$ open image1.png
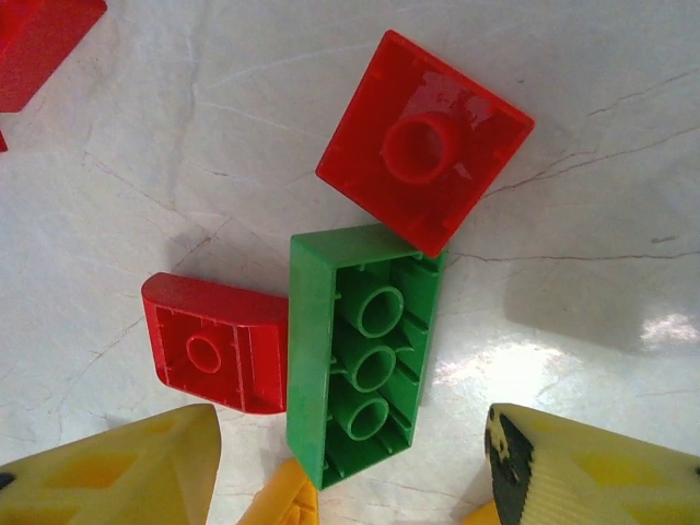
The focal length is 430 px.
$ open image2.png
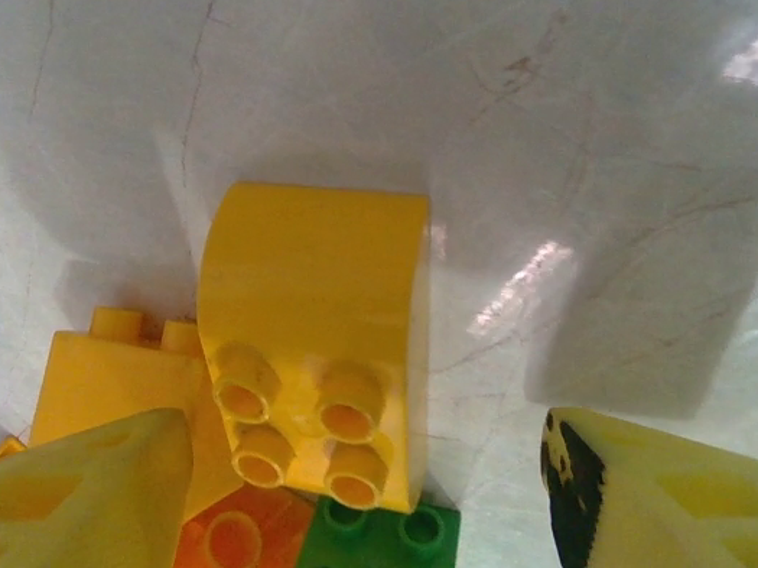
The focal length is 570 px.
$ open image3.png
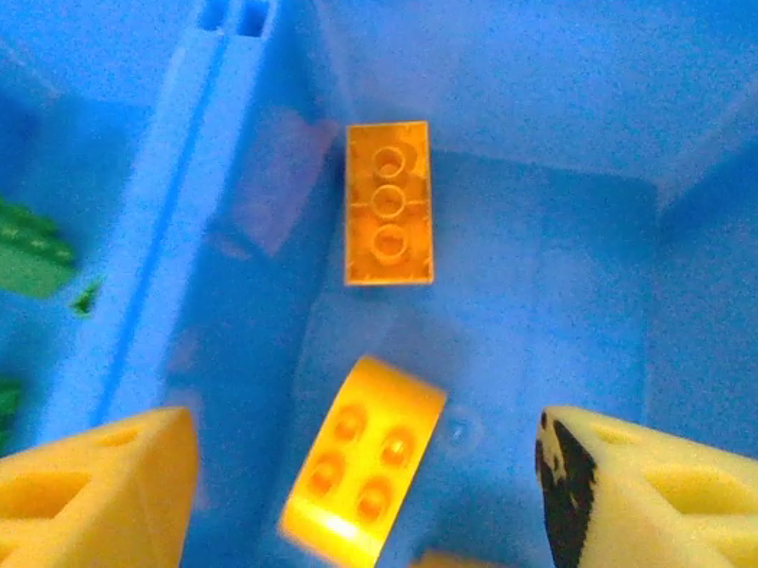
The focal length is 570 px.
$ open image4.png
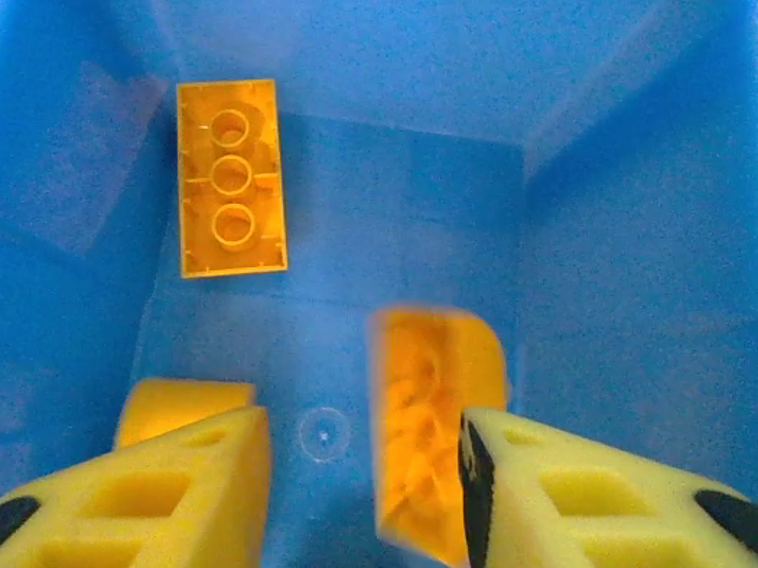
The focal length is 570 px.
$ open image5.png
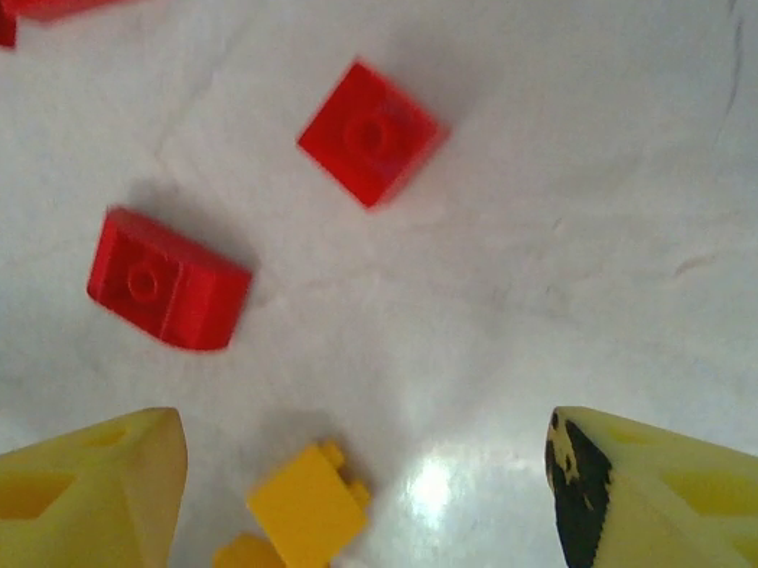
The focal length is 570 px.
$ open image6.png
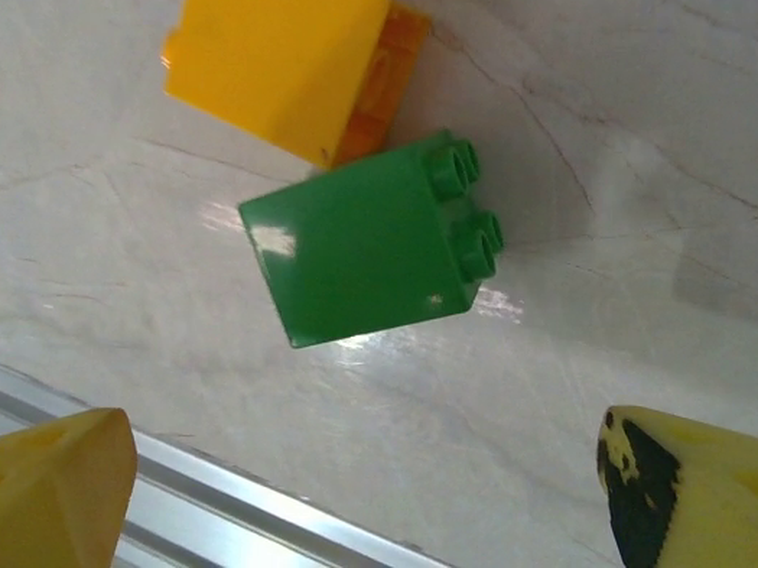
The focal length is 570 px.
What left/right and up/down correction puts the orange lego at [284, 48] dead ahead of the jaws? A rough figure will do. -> Correction is 1in left and 2in up.
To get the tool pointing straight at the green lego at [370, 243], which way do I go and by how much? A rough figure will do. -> Move 0in right and 1in up.
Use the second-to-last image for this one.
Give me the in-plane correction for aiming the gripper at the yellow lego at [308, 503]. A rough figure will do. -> Roughly 1in left and 4in down.
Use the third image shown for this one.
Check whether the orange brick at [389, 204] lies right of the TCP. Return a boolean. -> true
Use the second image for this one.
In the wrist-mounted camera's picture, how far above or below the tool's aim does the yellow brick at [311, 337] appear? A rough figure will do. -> Shift 1in up to line up.
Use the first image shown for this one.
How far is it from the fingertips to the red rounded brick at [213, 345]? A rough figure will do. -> The fingertips are 2in from the red rounded brick at [213, 345].
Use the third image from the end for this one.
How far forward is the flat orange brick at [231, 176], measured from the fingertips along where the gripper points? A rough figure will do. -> The flat orange brick at [231, 176]: 4in.
